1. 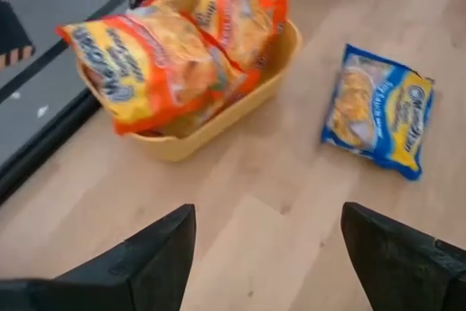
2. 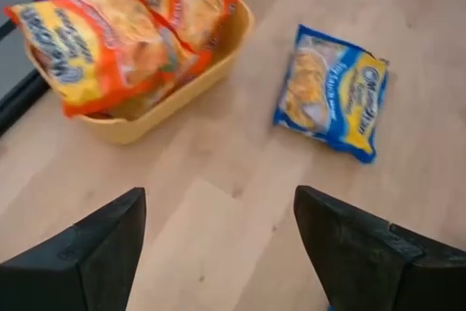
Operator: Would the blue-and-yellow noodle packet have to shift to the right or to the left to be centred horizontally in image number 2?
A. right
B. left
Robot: B
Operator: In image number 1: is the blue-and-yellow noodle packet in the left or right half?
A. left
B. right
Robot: B
